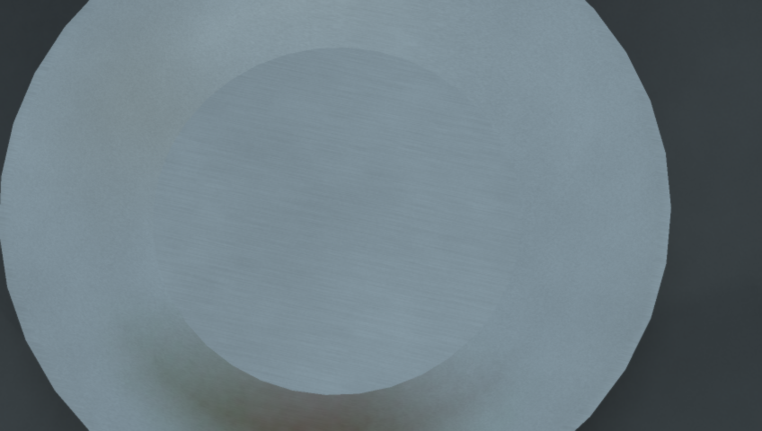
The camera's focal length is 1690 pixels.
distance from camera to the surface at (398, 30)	539 mm
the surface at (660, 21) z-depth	548 mm
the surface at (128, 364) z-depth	496 mm
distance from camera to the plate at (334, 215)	522 mm
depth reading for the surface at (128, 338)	502 mm
